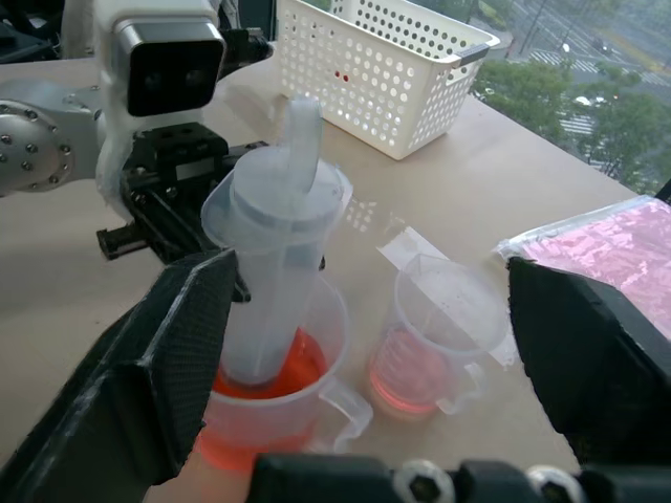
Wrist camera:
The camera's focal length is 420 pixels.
the syringe at (276, 271) camera distance: 16.3 cm.
front-most of pixel (652, 252), pixel (42, 94): Pixel (42, 94).
depth to pixel (34, 165): 23.6 cm.
pixel (256, 390) depth value: 22.1 cm.
far object pixel (393, 78) vs pixel (148, 443): Pixel (393, 78).
range to pixel (406, 180): 46.3 cm.
